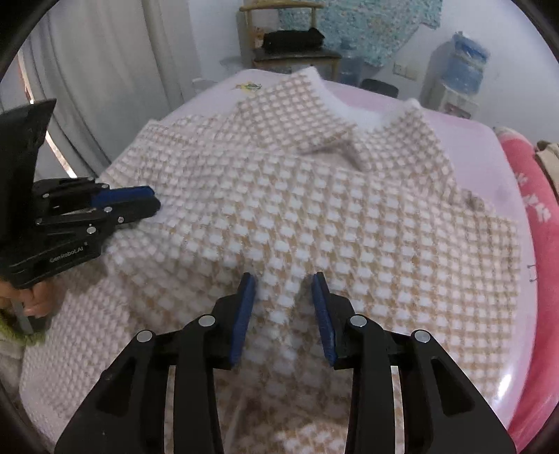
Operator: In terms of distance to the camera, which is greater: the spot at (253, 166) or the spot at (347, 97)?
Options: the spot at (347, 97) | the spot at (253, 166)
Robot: the spot at (347, 97)
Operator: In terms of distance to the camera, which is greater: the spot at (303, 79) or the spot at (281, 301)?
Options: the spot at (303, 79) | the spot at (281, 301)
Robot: the spot at (303, 79)
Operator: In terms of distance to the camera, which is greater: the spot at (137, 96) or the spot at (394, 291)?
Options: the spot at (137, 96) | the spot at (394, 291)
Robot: the spot at (137, 96)
